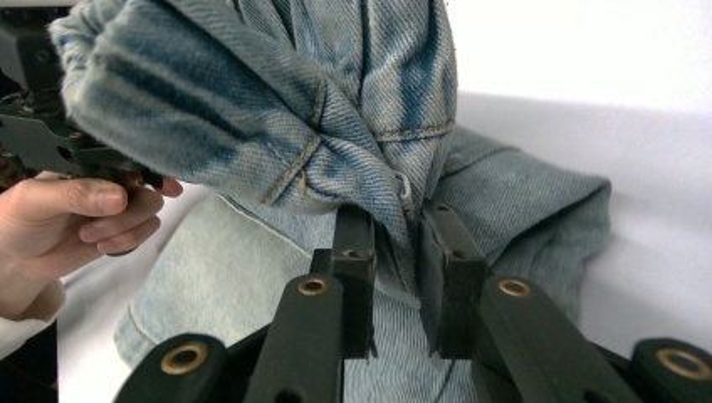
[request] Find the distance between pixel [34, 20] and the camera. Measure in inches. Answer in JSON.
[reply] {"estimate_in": 7.7}
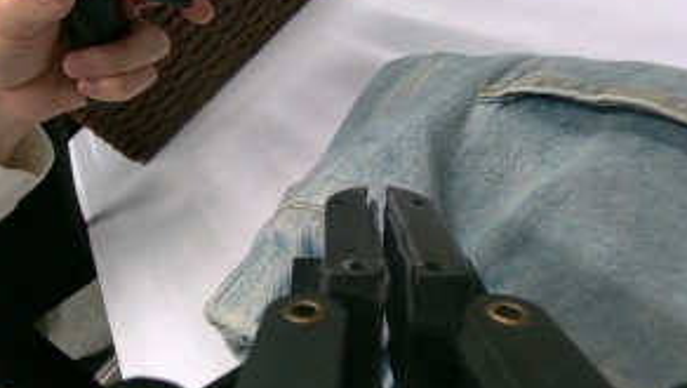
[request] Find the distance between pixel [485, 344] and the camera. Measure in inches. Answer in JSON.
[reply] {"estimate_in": 2.5}
